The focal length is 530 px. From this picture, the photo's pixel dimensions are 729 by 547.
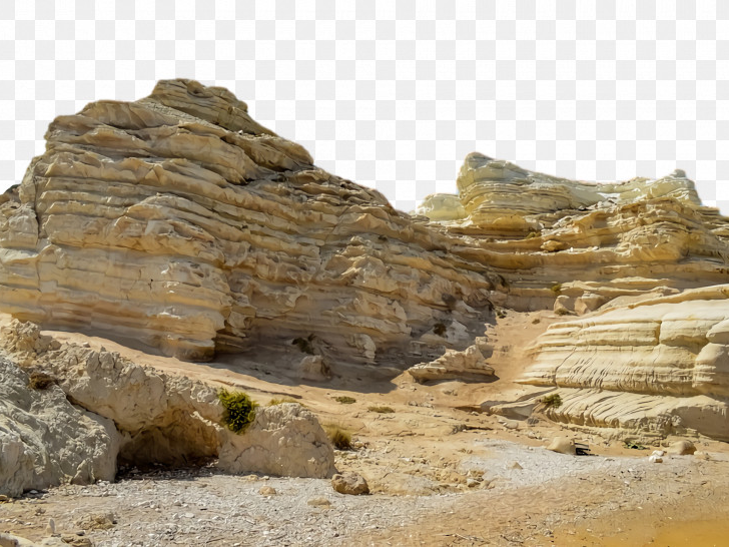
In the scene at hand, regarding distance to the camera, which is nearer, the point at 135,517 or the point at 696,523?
the point at 135,517

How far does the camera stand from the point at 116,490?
310 inches

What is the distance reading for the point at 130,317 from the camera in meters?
21.3

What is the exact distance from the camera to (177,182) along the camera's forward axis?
76.9 ft

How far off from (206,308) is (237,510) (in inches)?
595

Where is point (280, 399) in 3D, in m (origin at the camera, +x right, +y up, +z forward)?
(-2.59, -3.90, 16.49)

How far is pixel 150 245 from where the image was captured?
71.5ft

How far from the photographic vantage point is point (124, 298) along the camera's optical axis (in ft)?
70.0

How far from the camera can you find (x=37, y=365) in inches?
376

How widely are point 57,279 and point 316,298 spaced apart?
36.3ft

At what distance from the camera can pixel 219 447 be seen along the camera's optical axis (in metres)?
10.5

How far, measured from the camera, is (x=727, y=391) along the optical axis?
603 inches

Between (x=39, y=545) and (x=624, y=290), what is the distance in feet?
93.4

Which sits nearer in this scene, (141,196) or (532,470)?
(532,470)

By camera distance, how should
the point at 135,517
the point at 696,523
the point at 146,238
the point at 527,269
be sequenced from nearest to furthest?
1. the point at 135,517
2. the point at 696,523
3. the point at 146,238
4. the point at 527,269

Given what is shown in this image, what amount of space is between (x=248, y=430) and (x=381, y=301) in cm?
1607

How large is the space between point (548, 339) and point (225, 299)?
45.8ft

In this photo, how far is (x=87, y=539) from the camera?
5.54 meters

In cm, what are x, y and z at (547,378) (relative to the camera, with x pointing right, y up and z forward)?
(720, -412, 2091)

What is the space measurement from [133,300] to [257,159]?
10382 millimetres

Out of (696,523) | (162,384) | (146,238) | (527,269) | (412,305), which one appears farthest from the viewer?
(527,269)

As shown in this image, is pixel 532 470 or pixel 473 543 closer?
pixel 473 543

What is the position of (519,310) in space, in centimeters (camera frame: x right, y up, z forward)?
(915, -216, 3137)
